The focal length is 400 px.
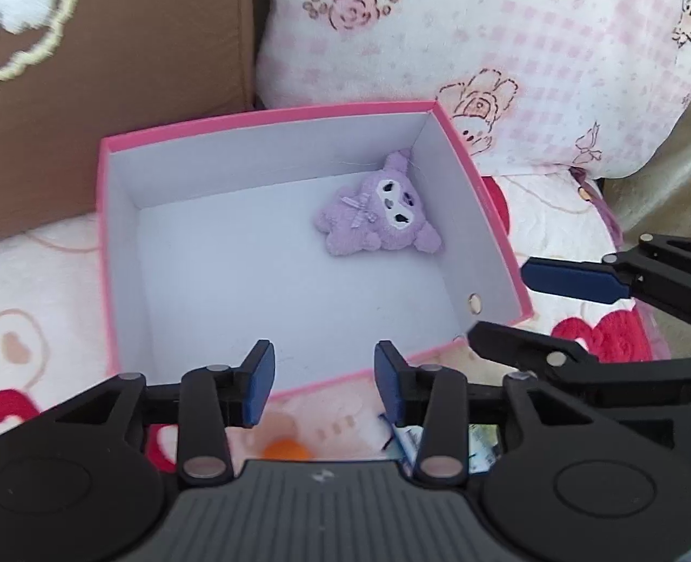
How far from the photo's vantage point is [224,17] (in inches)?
8.96

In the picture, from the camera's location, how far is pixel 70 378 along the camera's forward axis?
0.28m

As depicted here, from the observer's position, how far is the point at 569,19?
27.7 cm

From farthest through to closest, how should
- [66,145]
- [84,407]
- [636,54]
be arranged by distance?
1. [636,54]
2. [66,145]
3. [84,407]

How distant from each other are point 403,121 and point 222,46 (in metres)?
0.17

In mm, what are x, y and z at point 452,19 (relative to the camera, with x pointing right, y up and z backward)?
(89, 206, -265)

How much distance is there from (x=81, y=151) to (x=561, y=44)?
441 mm

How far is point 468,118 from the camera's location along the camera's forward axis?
364mm

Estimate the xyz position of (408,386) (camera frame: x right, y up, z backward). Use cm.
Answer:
(1.8, -2.9, -10.8)

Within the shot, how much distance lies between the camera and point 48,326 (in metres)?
0.29

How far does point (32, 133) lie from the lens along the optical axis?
0.707 ft

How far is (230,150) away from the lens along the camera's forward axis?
1.013ft

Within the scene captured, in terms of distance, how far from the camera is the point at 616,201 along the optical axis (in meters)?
0.72

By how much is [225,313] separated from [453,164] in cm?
23.5

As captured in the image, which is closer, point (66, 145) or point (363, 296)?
point (66, 145)

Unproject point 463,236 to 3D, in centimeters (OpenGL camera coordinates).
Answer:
(10.3, 3.8, -34.0)

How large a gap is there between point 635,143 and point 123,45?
0.62m

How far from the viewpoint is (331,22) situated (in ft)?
0.85

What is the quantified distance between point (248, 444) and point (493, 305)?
0.753ft

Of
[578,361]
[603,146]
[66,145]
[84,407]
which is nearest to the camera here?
[84,407]

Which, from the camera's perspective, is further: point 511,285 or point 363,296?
point 363,296

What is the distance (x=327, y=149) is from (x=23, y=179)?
0.890 ft

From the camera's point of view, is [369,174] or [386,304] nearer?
[386,304]
